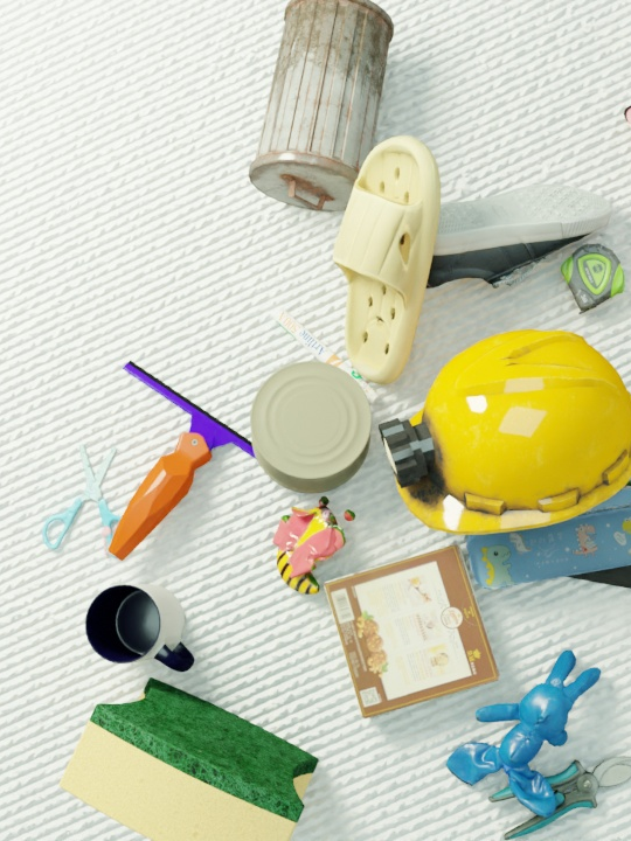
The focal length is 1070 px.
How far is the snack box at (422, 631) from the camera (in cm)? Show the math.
Edges: (343, 650), (478, 611)
Physical size parallel to the image plane ≈ 14.5 cm
Size in the image = √((478 − 343)² + (650 − 611)²) = 141 px
Depth = focal length × physical size ÷ size in the image = 1070 × 14.5 ÷ 141 = 110.0 cm
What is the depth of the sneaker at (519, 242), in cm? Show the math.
Edges: (434, 249), (612, 211)
Physical size parallel to the image plane ≈ 19.1 cm
Size in the image = √((612 − 434)² + (249 − 211)²) = 182 px
Depth = focal length × physical size ÷ size in the image = 1070 × 19.1 ÷ 182 = 112.3 cm
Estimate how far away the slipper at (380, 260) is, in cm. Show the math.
Edges: (413, 136), (364, 379)
Physical size parallel to the image plane ≈ 24.9 cm
Size in the image = √((413 − 364)² + (379 − 136)²) = 248 px
Depth = focal length × physical size ÷ size in the image = 1070 × 24.9 ÷ 248 = 107.4 cm
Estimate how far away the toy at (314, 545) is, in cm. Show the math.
Edges: (319, 498), (319, 590)
Physical size parallel to the image plane ≈ 9.6 cm
Size in the image = 590 − 498 = 92 px
Depth = focal length × physical size ÷ size in the image = 1070 × 9.6 ÷ 92 = 111.7 cm
